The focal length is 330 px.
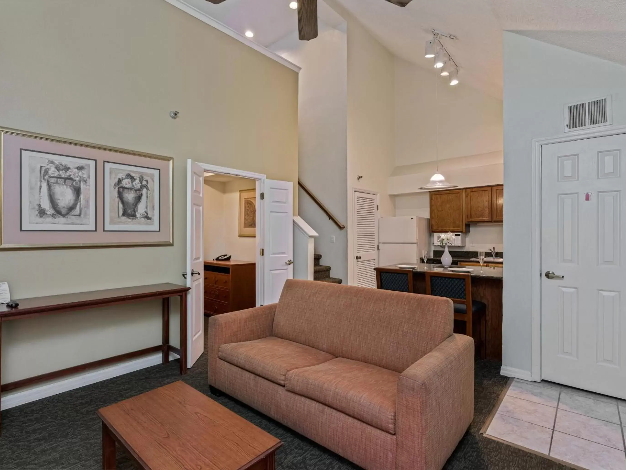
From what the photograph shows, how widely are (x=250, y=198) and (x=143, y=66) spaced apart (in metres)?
2.82

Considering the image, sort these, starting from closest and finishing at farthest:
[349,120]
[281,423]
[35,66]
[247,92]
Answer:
1. [281,423]
2. [35,66]
3. [247,92]
4. [349,120]

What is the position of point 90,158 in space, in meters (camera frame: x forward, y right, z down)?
(2.95, -1.99, -0.68)

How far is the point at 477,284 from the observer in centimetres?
370

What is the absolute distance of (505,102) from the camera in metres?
3.18

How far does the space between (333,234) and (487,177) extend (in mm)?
2832

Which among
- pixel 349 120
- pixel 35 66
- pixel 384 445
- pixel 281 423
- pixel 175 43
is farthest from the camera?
pixel 349 120

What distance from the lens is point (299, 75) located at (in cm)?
633

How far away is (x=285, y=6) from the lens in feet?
18.3

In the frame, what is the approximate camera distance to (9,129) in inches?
99.8

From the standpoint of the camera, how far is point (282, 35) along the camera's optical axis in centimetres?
659

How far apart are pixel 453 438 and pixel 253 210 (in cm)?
462

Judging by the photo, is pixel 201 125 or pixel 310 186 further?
pixel 310 186

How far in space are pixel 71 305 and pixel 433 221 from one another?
5731 millimetres

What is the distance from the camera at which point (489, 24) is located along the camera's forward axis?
10.8ft

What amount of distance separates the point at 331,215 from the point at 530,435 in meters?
4.15

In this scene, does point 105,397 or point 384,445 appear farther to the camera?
point 105,397

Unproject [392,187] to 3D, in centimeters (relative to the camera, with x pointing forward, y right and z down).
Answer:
(679, 164, -98)

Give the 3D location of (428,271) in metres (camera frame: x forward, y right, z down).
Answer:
(3.57, 1.25, 0.39)

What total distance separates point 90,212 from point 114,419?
6.55 feet

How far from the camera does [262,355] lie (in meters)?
2.39

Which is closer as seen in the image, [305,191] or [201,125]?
[201,125]

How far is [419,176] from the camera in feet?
21.2
